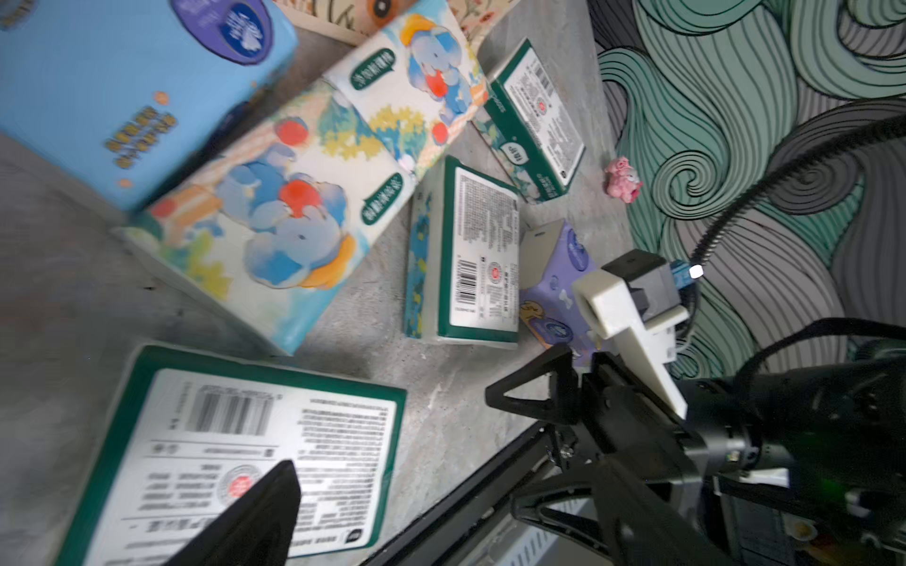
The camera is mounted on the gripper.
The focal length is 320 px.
If the light blue pack at <130, 81> were picked up and set down right beside the green-and-white pack at <524, 122>, would it have moved mostly toward the camera or away from the camera?

away from the camera

From the viewpoint of someone looking back toward the camera, is the light blue pack at <130, 81> on their right or left?

right

A person stands opposite the camera, facing it. Is 'reach left from the light blue pack at <130, 81>' the right advice for getting the green-and-white pack at <524, 122>?

yes

